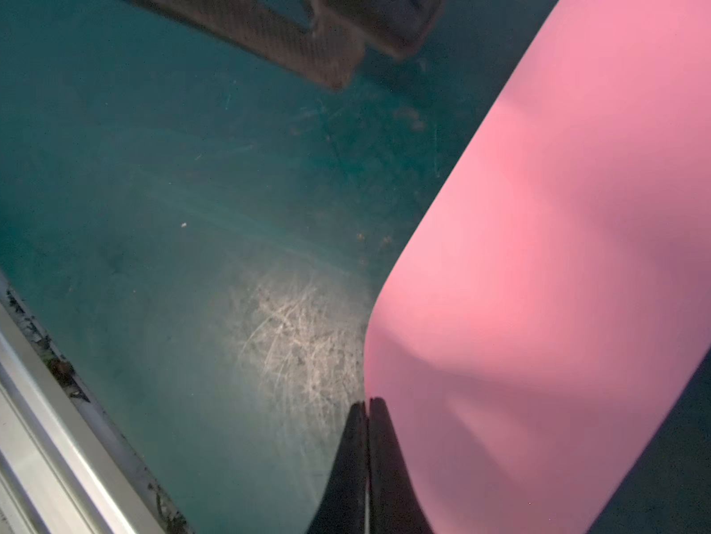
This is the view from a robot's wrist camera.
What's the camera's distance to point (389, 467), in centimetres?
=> 7.0 cm
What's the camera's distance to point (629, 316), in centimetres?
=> 10.6 cm
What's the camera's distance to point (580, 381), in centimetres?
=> 10.9 cm
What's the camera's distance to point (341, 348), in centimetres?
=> 13.2 cm
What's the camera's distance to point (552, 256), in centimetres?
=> 11.2 cm
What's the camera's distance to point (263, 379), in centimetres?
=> 14.0 cm
